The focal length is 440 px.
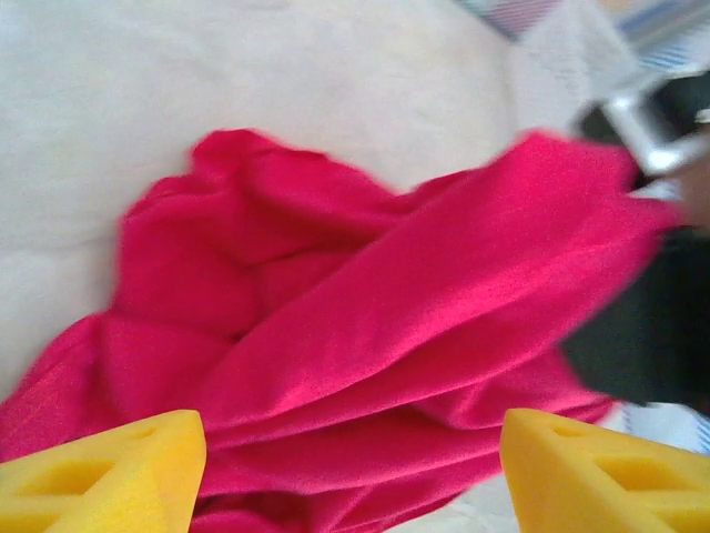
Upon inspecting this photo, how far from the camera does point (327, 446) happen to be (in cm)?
17.9

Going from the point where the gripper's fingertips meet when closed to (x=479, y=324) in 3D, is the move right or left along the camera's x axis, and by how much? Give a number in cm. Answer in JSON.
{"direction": "right", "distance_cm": 4.6}

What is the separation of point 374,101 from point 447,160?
4.33 inches

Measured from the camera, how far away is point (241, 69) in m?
0.315

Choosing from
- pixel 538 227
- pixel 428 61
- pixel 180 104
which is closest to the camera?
pixel 538 227

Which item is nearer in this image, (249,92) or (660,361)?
(660,361)

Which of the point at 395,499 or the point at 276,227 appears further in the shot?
the point at 276,227

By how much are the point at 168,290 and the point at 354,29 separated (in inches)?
12.21

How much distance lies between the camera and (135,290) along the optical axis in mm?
226

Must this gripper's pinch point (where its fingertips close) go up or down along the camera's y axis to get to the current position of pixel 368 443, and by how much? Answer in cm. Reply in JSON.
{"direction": "down", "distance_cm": 3.6}

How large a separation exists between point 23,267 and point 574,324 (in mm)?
245

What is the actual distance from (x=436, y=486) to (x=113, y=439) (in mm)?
158

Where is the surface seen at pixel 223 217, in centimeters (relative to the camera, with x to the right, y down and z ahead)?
(-7.2, -2.9, 24.9)

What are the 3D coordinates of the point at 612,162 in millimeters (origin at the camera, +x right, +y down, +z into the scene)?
(85, -34, 140)

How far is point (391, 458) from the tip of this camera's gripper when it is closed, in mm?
92

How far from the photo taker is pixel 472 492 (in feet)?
1.291

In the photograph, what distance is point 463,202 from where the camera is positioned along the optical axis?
14.2cm

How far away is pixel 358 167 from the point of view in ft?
1.230

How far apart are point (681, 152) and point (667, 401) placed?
3.48 inches

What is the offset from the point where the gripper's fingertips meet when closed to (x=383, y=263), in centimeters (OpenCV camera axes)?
(1.1, -3.7, 6.0)

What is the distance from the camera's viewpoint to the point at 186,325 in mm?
233

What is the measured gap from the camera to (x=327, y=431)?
182 millimetres

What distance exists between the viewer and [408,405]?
17.9cm

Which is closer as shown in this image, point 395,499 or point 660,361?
point 660,361

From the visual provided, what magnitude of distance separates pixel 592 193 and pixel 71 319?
0.780 feet

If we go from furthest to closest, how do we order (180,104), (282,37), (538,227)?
(282,37) > (180,104) > (538,227)

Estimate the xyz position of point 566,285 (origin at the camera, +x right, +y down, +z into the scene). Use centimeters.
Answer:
(7.4, 0.6, 14.8)
